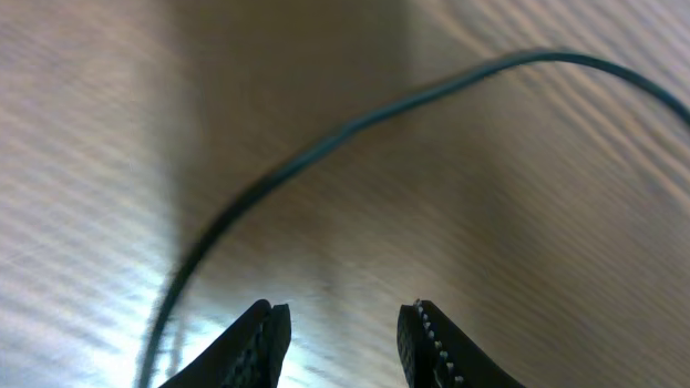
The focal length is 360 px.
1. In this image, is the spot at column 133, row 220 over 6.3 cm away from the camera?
Yes.
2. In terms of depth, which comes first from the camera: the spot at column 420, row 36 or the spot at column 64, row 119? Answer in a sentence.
Between the spot at column 420, row 36 and the spot at column 64, row 119, the one more in the foreground is the spot at column 64, row 119.
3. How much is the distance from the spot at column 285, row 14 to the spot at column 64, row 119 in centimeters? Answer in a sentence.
The 3D distance between the spot at column 285, row 14 and the spot at column 64, row 119 comes to 8.2 cm.
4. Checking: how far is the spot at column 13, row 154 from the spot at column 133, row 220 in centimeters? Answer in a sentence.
Taking depth into account, the spot at column 13, row 154 and the spot at column 133, row 220 are 4.0 cm apart.
